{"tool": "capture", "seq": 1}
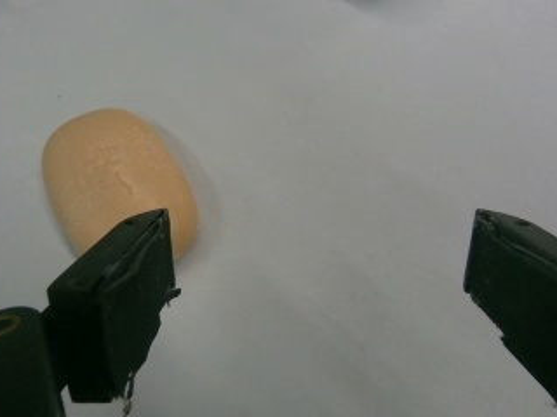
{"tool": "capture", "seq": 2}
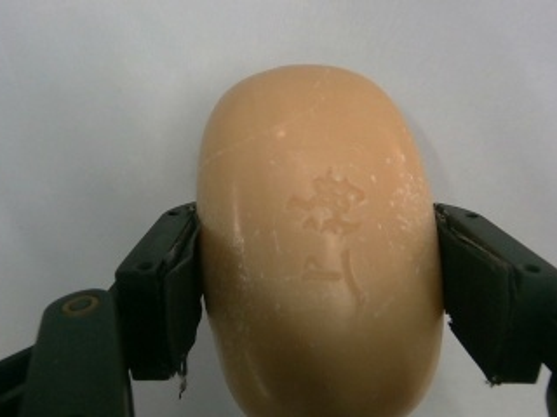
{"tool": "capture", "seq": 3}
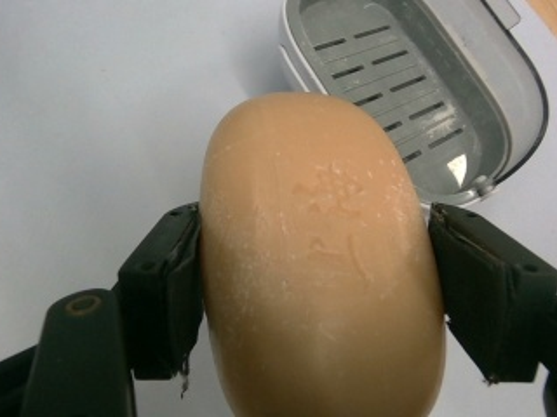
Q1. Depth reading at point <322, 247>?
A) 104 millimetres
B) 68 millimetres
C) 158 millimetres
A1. B

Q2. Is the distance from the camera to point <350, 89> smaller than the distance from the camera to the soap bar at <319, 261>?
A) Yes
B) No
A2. B

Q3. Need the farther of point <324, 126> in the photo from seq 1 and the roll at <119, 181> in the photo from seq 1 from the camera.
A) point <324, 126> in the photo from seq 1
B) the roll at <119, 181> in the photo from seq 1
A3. A

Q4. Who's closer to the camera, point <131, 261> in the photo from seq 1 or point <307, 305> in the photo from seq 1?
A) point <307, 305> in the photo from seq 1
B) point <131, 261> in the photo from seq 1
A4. B

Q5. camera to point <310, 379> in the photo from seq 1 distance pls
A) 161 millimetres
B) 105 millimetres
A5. A

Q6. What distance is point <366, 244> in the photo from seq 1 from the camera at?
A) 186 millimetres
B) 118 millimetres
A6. A

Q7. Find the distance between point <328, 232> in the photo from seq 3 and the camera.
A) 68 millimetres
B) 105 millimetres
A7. A

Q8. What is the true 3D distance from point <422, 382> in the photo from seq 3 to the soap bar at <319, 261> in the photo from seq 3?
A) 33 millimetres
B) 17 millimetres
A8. A

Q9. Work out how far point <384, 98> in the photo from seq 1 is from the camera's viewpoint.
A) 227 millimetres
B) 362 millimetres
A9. A

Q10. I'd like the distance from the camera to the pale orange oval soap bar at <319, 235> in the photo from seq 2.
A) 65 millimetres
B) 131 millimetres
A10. A

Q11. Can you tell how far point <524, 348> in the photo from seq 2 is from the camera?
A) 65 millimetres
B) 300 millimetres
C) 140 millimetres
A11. A

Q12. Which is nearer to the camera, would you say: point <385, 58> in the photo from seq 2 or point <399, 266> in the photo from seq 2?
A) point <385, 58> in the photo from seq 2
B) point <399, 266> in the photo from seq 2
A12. B

